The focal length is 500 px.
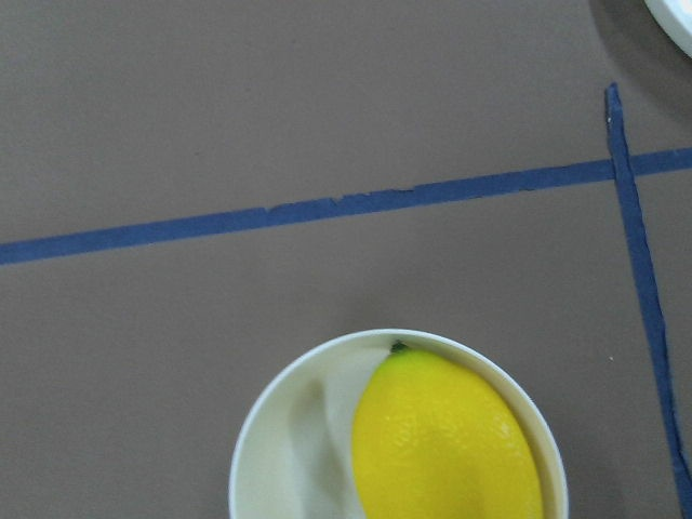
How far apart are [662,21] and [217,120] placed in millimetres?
208

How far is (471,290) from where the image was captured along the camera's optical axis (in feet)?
0.745

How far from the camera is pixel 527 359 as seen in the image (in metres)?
0.223

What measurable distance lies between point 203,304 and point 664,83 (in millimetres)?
237

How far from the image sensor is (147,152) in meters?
0.237

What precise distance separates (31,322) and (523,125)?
9.69 inches

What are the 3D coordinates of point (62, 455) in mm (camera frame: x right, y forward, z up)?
(-129, 227, -88)

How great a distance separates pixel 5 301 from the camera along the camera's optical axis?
23.3 cm

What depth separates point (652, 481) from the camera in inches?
8.49

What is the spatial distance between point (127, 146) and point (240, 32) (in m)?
0.077

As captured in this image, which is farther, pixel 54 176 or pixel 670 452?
pixel 54 176

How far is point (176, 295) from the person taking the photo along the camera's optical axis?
0.759ft

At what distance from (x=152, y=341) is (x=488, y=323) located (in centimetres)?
15.3

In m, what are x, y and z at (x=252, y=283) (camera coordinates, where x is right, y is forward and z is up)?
(-0.043, 0.231, -0.010)

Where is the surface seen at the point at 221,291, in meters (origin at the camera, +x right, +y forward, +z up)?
(-0.057, 0.231, -0.014)

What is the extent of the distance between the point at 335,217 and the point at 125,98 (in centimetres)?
11.6

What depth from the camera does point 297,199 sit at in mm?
233

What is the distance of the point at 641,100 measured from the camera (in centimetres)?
23.3

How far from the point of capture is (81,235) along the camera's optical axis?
0.235m
